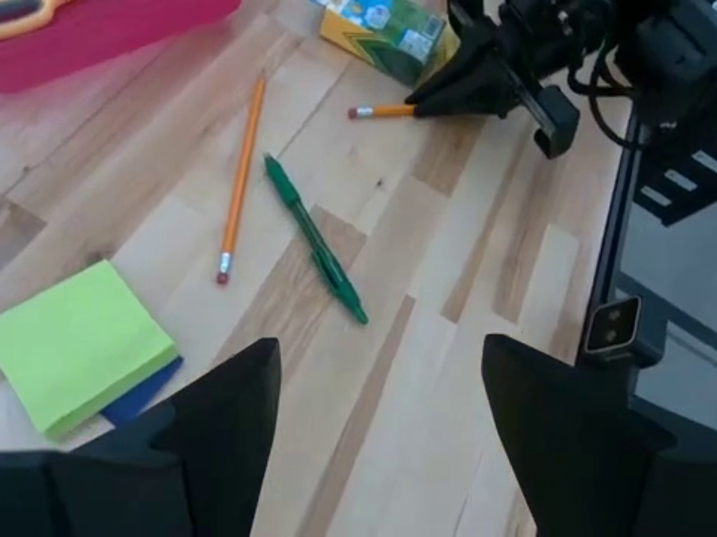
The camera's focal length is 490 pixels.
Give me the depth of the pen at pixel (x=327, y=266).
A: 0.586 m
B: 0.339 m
B
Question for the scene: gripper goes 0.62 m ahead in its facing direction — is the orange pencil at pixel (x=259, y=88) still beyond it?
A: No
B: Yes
A
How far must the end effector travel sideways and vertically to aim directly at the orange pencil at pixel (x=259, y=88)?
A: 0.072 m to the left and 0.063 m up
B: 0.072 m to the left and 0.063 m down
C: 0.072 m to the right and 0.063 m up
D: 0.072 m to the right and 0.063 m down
A
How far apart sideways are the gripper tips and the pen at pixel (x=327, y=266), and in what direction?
0.016 m to the left
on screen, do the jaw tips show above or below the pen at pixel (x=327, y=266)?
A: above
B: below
B
